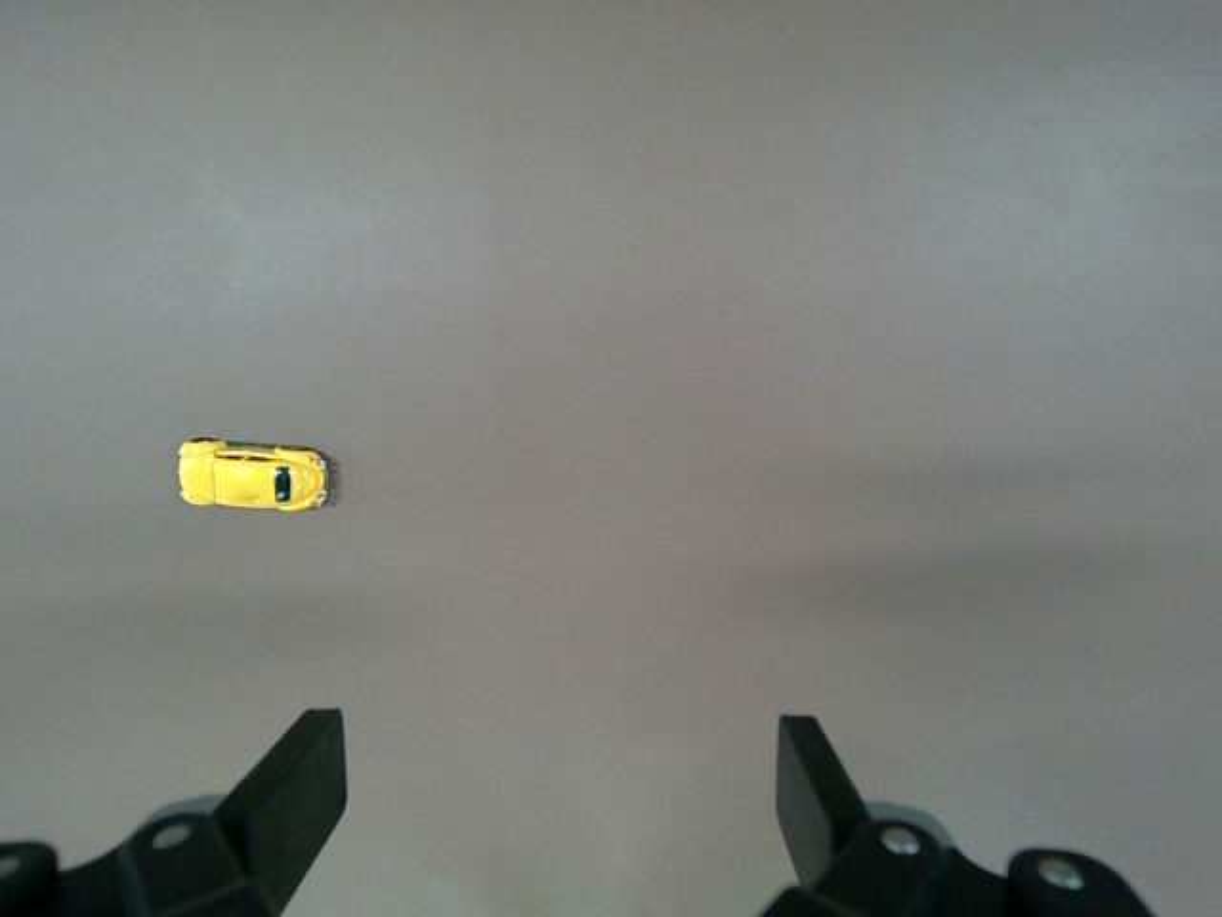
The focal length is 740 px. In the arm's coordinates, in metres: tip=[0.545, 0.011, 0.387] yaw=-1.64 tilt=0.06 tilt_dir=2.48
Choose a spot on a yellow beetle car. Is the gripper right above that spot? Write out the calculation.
Yellow beetle car: at (249, 476)
Spot straight below the gripper: (612, 457)
Gap right in the image ≈ -0.257 m
Gap up in the image ≈ -0.008 m
Image right, in the arm's axes = (cos(yaw), sin(yaw)) = (cos(-1.64), sin(-1.64)) = (-0.069, -0.998)
Image up, in the arm's axes = (-sin(yaw), cos(yaw)) = (0.998, -0.069)
Move = gap right × image right + gap up × image up = -0.257 × (-0.069, -0.998) + (-0.008) × (0.998, -0.069) = (0.010, 0.257) m
New position = tip + move = (0.545, 0.011) + (0.010, 0.257) = (0.555, 0.268) m
Length of the move = √(0.010² + 0.257²) = 0.257 m
Lined up (within 0.02 m)? 0.257 ≥ 0.02, so no
